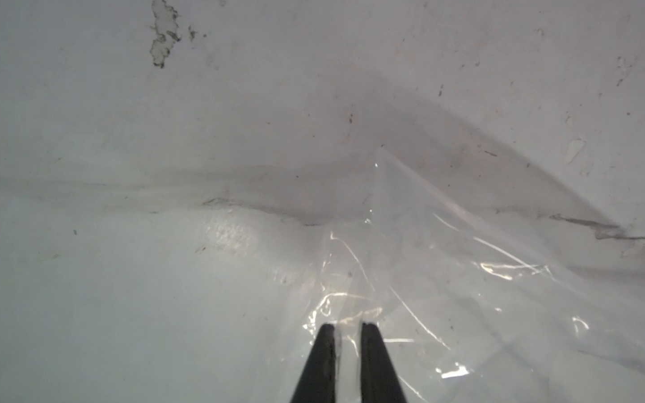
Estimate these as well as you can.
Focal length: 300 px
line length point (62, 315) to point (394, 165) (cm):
16.2
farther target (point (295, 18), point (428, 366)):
point (428, 366)
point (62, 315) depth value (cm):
15.3
